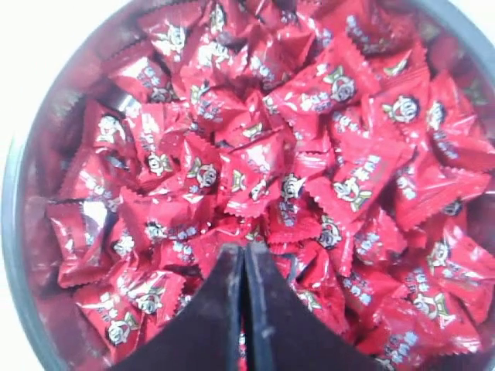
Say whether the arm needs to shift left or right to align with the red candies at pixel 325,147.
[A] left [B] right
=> B
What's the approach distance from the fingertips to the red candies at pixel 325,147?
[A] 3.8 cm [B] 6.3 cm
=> B
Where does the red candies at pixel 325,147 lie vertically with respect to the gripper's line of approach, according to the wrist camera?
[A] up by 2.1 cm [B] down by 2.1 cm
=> A
